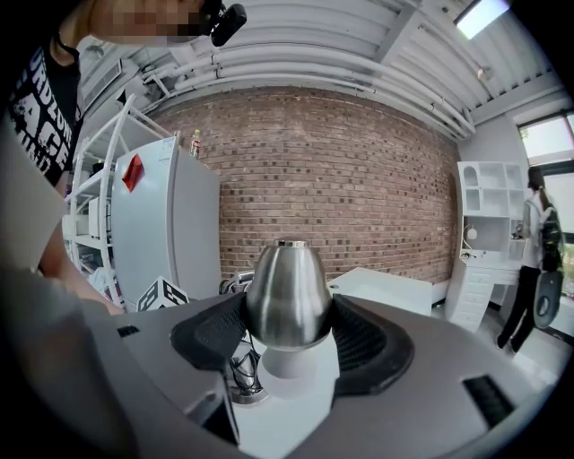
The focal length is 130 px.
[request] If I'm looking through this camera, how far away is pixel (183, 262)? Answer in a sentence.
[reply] Pixel (183, 262) is at a depth of 56.0 centimeters.
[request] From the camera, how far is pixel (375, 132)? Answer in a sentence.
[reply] The distance between the lens and pixel (375, 132) is 107.3 centimeters.
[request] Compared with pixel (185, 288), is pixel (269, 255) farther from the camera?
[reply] no
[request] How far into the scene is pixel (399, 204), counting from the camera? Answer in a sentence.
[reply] The photo places pixel (399, 204) at a depth of 111.8 centimeters.
